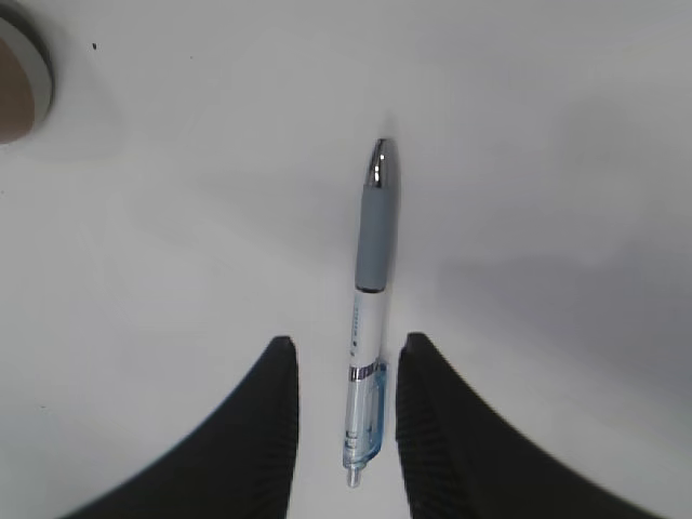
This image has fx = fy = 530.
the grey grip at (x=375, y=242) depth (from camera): 18.9 cm
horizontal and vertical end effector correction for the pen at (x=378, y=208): right: 1.4 cm, up: 0.7 cm
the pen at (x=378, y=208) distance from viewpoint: 18.5 cm
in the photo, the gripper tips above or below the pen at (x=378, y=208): below
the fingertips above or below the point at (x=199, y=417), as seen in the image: above
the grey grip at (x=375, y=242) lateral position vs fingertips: right: 1.3 cm
